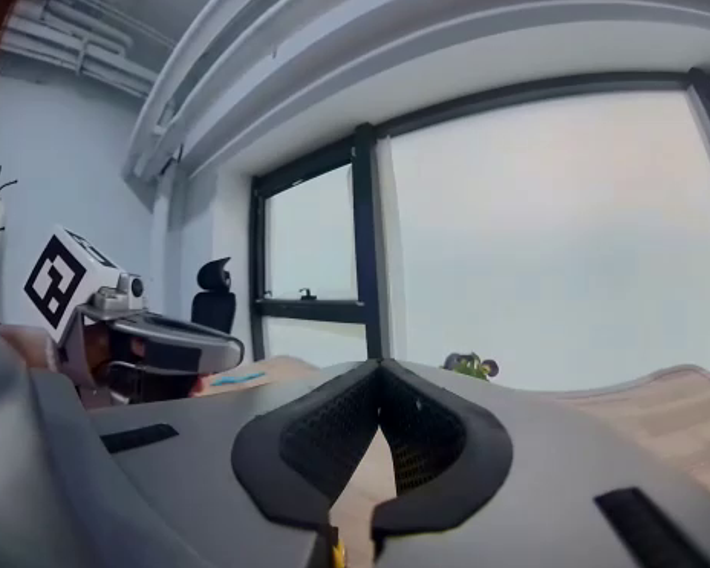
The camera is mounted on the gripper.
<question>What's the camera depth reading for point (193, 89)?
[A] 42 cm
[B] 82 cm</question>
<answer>B</answer>
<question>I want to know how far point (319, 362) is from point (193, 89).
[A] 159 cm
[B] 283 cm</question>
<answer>A</answer>
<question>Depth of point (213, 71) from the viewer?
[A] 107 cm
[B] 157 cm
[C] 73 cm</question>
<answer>C</answer>
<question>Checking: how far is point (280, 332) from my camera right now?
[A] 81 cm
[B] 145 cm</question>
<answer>B</answer>
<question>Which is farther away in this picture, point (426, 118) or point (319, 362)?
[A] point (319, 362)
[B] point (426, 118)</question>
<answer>A</answer>
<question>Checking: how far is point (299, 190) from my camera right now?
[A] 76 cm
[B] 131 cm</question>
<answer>B</answer>
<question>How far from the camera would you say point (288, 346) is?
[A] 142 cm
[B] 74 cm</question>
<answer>A</answer>
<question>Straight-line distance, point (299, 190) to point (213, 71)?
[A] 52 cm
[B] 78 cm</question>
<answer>B</answer>
